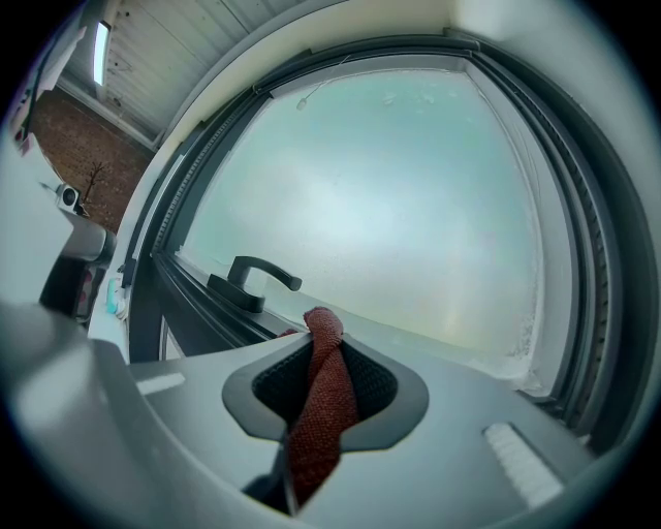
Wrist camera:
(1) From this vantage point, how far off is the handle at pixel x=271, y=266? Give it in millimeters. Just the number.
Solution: 162
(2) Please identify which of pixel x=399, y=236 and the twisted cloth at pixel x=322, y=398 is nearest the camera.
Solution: twisted cloth at pixel x=322, y=398
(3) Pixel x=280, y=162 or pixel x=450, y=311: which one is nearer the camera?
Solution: pixel x=450, y=311
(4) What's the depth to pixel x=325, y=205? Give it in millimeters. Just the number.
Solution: 214
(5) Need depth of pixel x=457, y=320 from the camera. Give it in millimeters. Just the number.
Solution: 125
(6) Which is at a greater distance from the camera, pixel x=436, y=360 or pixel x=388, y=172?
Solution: pixel x=388, y=172
